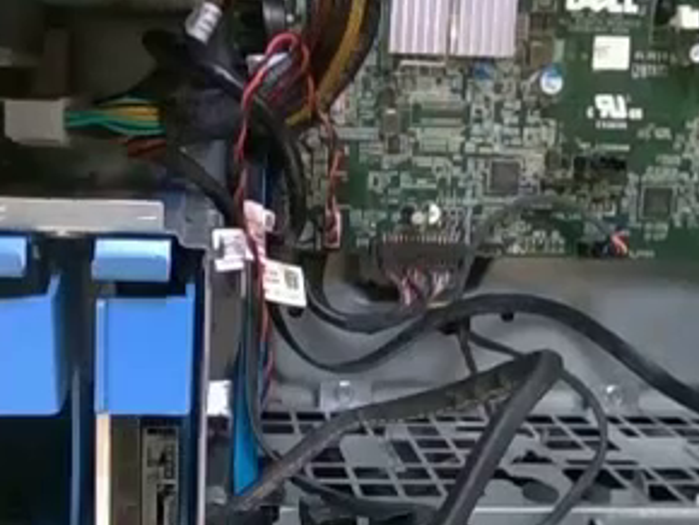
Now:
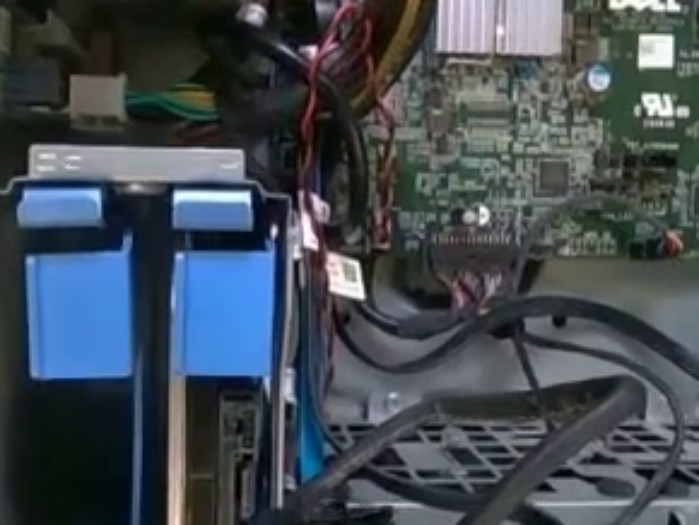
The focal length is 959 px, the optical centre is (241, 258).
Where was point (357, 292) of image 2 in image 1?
[298, 299]
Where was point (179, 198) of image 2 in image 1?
[100, 248]
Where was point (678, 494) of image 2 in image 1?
[599, 500]
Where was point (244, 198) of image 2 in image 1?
[163, 249]
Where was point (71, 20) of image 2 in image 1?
[12, 40]
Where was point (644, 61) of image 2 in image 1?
[599, 62]
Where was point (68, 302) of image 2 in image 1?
out of view
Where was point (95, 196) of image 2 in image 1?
[19, 246]
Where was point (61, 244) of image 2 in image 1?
out of view
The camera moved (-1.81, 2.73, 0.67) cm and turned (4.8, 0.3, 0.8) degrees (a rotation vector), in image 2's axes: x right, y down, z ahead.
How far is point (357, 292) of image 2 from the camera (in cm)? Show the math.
Match in image 1: (298, 299)
Lens distortion: small
Without the rotation = (298, 299) rotated by (-4.8, -0.3, -0.8) degrees = (294, 379)
Parallax in y = 379 - 292 = 87 px
Pixels from centre = 379 - 258 = 121 px
Depth = (focal length * move down - pixels from centre * move ahead) / parallax = (959 * 2.73 - 121 * 0.67) / 87 = (2618.07 - 81.07) / 87 = 2537 / 87 = 29.2 cm
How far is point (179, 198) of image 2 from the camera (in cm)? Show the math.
Match in image 1: (100, 248)
Lens distortion: small
Without the rotation = (100, 248) rotated by (-4.8, -0.3, -0.8) degrees = (95, 331)
Parallax in y = 331 - 198 = 133 px
Pixels from centre = 331 - 258 = 73 px
Depth = (focal length * move down - pixels from centre * move ahead) / parallax = (959 * 2.73 - 73 * 0.67) / 133 = (2618.07 - 48.91) / 133 = 2569.16 / 133 = 19.3 cm
